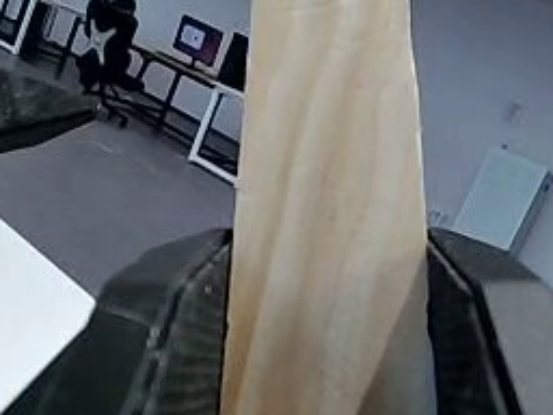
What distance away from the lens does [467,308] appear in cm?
7.2

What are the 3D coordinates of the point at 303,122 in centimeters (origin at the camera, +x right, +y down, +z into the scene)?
(0.4, -1.3, 9.8)

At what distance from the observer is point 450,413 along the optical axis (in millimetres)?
75

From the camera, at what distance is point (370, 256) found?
0.295ft

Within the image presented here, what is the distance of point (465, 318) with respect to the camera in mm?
72

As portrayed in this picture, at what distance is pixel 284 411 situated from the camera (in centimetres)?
8.4

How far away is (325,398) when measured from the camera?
8.4 cm

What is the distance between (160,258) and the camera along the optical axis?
0.276 feet

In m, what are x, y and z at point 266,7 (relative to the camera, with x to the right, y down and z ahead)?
(-0.001, -0.032, 0.105)

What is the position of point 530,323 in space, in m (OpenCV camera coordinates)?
(0.027, 0.012, 0.068)

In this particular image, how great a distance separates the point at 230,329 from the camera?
0.291 ft

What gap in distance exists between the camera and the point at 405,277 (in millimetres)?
88
